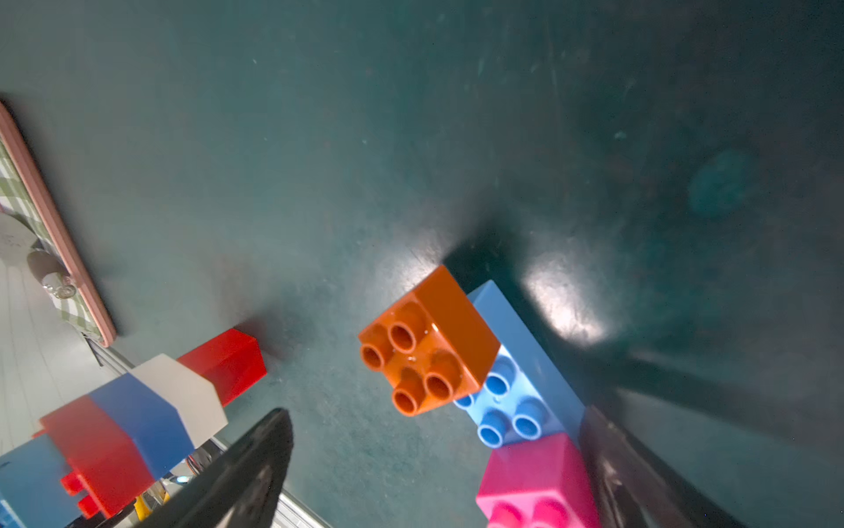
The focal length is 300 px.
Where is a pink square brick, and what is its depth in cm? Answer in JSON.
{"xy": [534, 492], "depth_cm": 8.5}
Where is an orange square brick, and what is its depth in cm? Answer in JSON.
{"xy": [429, 343], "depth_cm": 8.5}
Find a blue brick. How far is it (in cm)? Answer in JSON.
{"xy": [142, 413], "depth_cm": 16.5}
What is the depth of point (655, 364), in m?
0.095
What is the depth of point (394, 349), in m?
0.093
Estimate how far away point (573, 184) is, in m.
0.089
